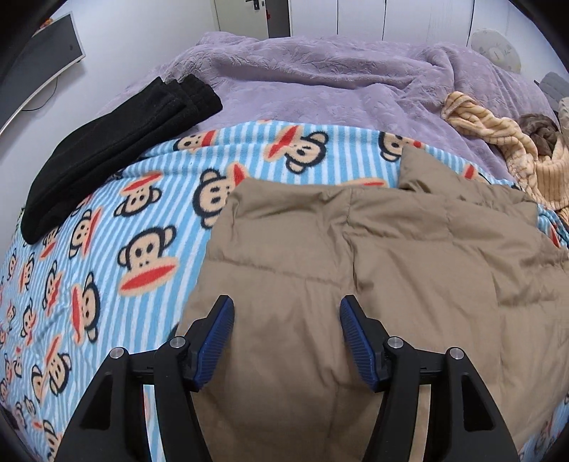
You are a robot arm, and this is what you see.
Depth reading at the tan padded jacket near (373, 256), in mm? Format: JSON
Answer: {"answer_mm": 132}
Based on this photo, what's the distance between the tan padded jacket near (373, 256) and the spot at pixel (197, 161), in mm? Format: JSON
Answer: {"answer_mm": 231}
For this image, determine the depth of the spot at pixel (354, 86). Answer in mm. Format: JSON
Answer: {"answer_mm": 372}
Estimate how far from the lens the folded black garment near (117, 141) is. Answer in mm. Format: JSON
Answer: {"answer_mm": 248}
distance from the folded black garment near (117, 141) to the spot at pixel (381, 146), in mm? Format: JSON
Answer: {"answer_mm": 402}
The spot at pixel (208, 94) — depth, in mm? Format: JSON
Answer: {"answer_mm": 306}
